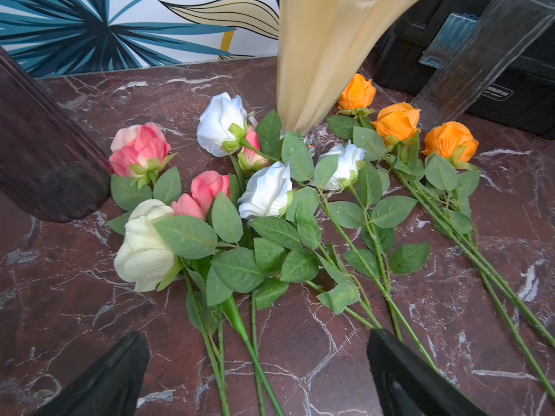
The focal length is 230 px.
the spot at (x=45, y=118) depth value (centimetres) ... 19.6
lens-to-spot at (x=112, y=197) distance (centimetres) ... 29.0
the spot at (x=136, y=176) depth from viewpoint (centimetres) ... 29.1
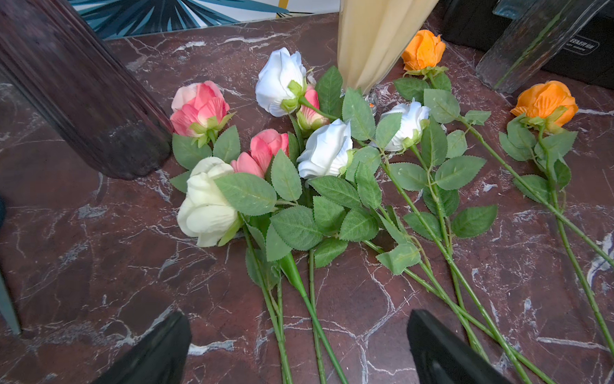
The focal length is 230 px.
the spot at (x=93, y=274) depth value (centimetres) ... 24.0
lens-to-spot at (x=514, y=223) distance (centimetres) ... 32.5
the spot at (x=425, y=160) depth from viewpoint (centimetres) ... 31.6
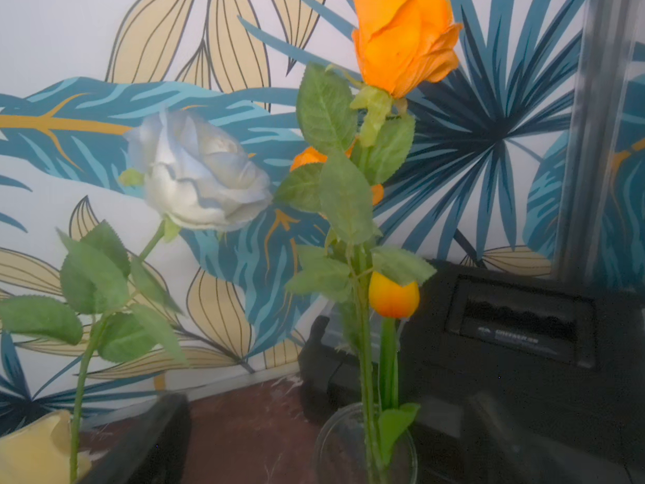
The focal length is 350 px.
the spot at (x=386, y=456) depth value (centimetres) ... 29.2
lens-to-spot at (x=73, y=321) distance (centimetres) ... 24.8
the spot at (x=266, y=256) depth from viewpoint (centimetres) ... 51.0
